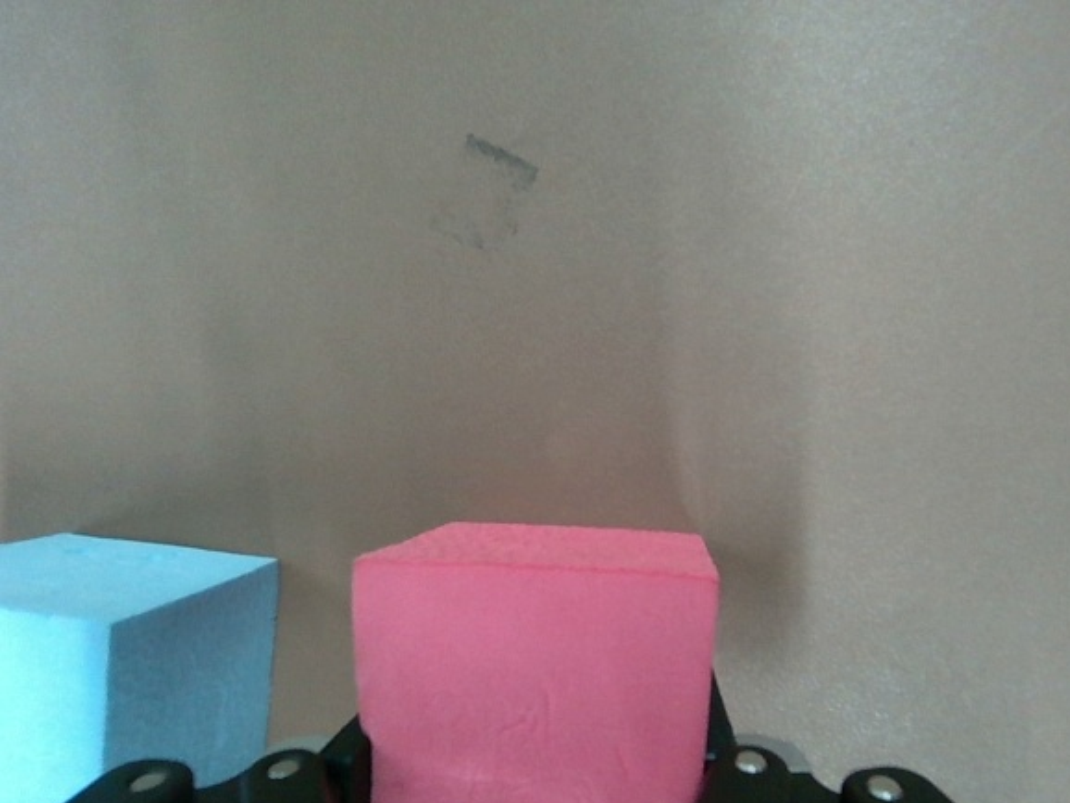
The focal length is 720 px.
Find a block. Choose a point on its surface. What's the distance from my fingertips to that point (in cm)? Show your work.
Where the fingertips would meet: pixel (553, 723), depth ≈ 16.4 cm
Block: pixel (532, 661), depth ≈ 11.4 cm
Forward = object depth − fingertip depth = 11.4 − 16.4 = -5.0 cm
Right of the fingertips ≈ 0.0 cm
Down from the fingertips ≈ -2.9 cm
Straight-line distance = √(forward² + right² + down²) = √((-5.0)² + 0.0² + (-2.9)²) = 5.8 cm
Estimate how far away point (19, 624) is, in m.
0.127
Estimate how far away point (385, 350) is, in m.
0.179
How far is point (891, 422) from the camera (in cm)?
16.3
